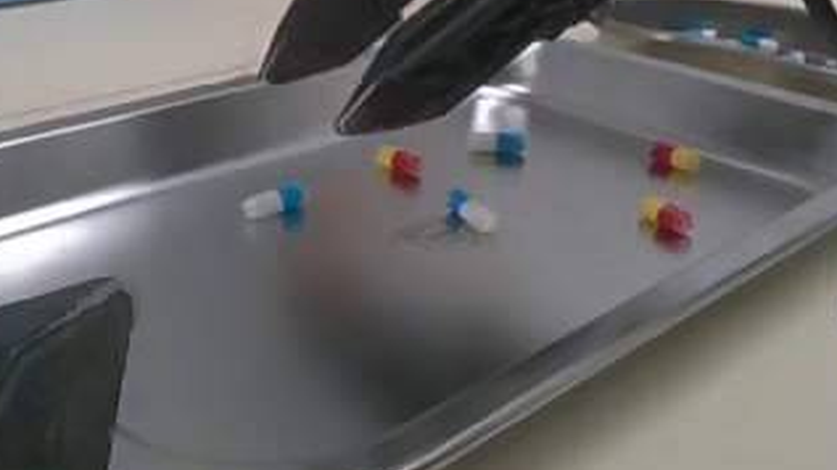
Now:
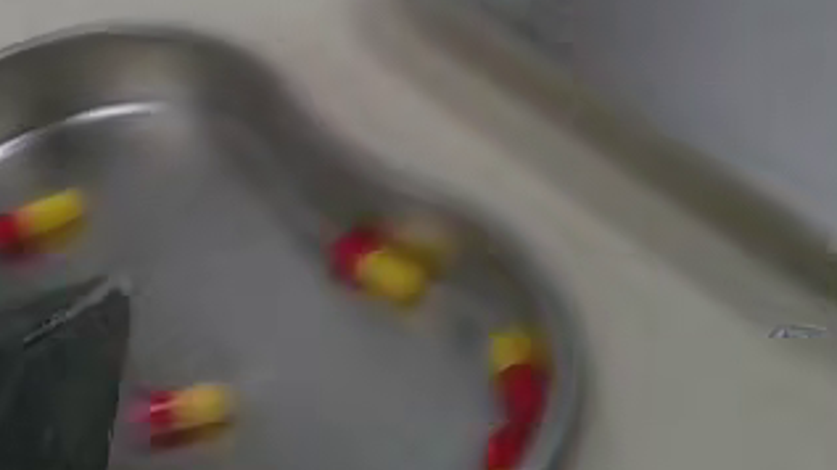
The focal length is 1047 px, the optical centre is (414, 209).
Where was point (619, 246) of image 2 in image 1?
out of view
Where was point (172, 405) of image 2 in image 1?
out of view
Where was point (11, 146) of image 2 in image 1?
out of view
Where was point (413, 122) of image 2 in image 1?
out of view
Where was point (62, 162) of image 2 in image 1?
out of view
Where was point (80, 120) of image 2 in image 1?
out of view
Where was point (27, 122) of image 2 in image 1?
out of view
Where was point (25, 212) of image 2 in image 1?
out of view
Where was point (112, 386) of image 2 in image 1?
on the gripper
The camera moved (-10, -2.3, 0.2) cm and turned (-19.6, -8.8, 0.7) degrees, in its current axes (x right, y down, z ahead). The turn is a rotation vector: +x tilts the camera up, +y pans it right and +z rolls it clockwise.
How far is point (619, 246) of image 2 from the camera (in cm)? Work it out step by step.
In image 1: out of view, so can't triangulate
Estimated depth ≈ 20.3 cm
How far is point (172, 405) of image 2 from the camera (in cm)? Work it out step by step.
In image 1: out of view, so can't triangulate
Estimated depth ≈ 17.6 cm
